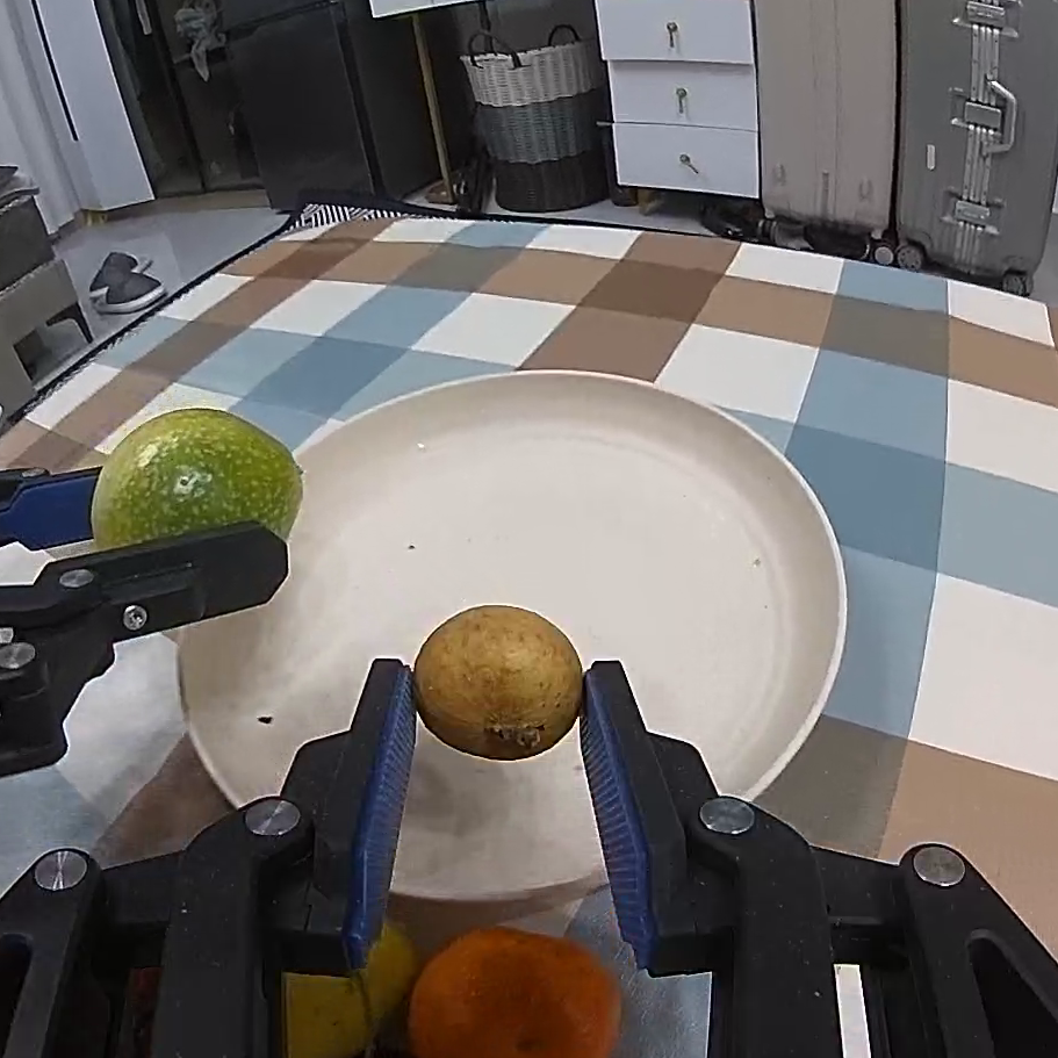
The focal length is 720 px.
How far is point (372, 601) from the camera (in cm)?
22.3
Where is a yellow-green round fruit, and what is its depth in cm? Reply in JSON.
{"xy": [193, 468], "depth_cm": 16.2}
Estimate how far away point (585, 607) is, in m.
0.209
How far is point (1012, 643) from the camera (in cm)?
17.0
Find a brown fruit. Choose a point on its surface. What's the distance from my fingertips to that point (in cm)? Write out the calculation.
Where the fingertips would meet: pixel (502, 706), depth ≈ 12.9 cm
Brown fruit: pixel (496, 678), depth ≈ 11.1 cm
Forward = object depth - fingertip depth = 11.1 - 12.9 = -1.8 cm
Right of the fingertips ≈ -0.1 cm
Down from the fingertips ≈ -1.0 cm
Straight-line distance = √(forward² + right² + down²) = √((-1.8)² + (-0.1)² + (-1.0)²) = 2.1 cm
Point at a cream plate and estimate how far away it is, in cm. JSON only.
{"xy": [606, 505], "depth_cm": 23.4}
